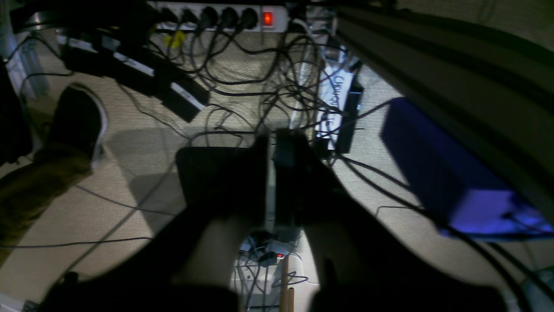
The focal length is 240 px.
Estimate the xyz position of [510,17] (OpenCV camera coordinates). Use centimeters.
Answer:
(55.4, -34.0, 55.6)

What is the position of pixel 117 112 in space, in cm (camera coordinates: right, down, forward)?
(-46.5, -12.9, 66.4)

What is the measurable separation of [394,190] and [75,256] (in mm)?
1395

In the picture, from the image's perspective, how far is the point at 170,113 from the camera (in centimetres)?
66.1

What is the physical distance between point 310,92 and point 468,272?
3.976ft

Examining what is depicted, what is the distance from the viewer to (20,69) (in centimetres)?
59.7

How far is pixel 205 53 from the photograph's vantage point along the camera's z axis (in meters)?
0.57

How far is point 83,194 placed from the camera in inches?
33.14

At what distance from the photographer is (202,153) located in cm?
72.6

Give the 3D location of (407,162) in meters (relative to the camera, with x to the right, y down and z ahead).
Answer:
(0.096, 0.003, 0.178)

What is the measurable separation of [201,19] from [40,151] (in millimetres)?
513

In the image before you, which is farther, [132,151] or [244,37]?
[132,151]

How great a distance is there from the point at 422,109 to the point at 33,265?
1.71 metres

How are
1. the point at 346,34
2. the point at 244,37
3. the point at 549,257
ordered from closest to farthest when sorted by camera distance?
the point at 346,34
the point at 244,37
the point at 549,257

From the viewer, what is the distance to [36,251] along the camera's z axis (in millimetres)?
1046

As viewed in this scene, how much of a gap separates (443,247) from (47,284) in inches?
77.25

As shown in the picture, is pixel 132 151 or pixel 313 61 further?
pixel 132 151

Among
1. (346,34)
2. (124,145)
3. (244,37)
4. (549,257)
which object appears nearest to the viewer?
(346,34)

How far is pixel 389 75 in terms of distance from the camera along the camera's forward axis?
10.22 inches

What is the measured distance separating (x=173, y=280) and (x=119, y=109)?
76.3 centimetres

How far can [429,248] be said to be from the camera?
1.03m

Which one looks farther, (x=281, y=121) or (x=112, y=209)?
(x=112, y=209)

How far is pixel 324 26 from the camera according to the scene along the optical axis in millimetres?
465
